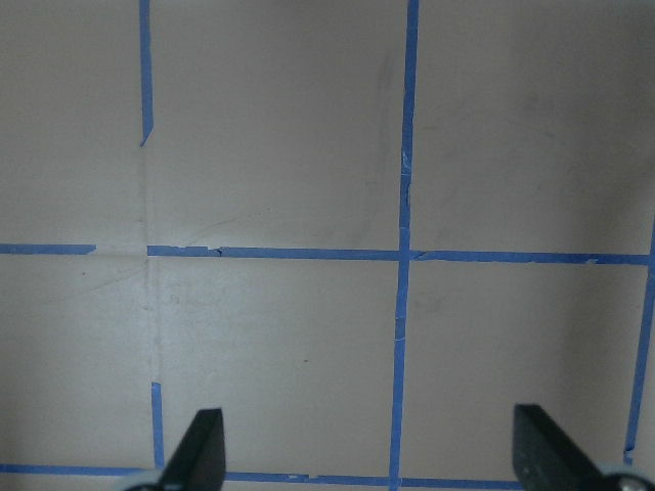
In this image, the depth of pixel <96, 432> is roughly 497 mm.
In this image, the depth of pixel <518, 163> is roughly 440 mm.
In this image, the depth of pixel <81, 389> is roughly 490 mm.
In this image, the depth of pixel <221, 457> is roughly 143 mm.
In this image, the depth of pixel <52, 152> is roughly 452 mm.
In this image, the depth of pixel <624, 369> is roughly 468 mm.
